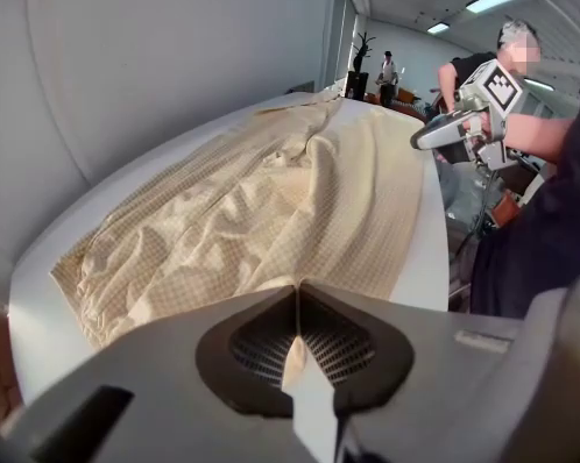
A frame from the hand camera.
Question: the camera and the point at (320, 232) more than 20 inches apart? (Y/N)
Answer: N

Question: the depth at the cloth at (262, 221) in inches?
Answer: 8.2 inches

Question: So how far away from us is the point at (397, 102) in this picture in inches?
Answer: 136.1 inches

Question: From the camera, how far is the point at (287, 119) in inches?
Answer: 16.9 inches

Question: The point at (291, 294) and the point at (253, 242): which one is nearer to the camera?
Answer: the point at (291, 294)

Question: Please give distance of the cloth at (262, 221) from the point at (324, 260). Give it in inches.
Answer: 3.3 inches

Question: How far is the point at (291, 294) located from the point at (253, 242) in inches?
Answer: 3.7 inches

